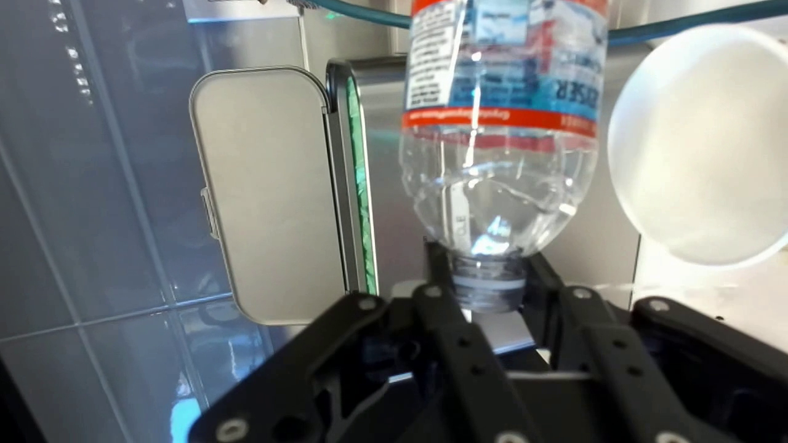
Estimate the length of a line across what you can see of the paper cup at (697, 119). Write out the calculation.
Physical size ≈ 8.7 cm
Opposite edges: (697, 27), (697, 264)
Size in the image = 264 − 27 = 237 px
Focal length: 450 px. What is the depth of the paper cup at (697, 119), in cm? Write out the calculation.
Distance = focal length × physical size / size in the image = 450 × 8.7 / 237 = 16.5 cm
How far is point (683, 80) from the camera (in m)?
0.168
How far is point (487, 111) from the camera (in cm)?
13.3
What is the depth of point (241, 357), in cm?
63.0
